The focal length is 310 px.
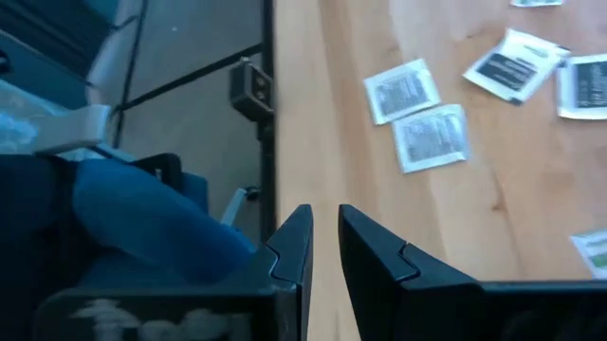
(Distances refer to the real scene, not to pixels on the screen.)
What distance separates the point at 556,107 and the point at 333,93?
183mm

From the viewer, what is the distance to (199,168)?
5.046ft

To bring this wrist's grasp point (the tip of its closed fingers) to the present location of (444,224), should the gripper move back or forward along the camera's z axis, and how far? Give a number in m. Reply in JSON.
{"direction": "forward", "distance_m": 0.122}

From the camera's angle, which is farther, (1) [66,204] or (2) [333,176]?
(1) [66,204]

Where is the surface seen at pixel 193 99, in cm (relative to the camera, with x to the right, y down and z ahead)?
(-61.8, -38.6, 175.3)

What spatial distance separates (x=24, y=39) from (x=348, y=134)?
2.720m

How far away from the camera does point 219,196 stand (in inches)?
55.70

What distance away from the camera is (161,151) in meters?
1.723

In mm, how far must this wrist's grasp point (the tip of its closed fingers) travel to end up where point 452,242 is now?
157

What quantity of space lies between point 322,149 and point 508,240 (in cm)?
16.6

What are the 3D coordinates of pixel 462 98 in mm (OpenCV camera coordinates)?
(134, -58, 256)

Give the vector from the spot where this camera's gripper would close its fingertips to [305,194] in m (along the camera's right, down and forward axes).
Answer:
(-0.007, 0.007, 0.184)

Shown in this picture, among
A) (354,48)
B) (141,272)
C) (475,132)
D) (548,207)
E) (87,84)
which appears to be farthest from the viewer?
(87,84)

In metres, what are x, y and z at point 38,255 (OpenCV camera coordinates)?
(-0.486, 0.162, 0.564)

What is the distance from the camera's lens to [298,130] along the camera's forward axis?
1.060 feet

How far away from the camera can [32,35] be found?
2088 millimetres

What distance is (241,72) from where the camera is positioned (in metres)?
0.311

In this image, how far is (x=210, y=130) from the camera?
5.253 ft

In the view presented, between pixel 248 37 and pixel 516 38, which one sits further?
pixel 248 37

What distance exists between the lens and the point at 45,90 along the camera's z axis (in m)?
2.124

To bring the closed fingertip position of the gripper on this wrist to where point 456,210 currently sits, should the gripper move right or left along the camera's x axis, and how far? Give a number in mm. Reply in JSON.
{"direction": "right", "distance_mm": 106}

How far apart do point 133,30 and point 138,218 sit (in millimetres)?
2430

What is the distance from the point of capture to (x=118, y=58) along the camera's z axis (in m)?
2.366

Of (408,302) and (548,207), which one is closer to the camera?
(408,302)

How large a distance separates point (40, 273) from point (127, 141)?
1522 mm

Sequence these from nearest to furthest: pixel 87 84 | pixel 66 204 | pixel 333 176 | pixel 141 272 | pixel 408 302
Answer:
pixel 408 302, pixel 333 176, pixel 141 272, pixel 66 204, pixel 87 84

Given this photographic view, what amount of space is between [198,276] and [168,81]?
1733mm
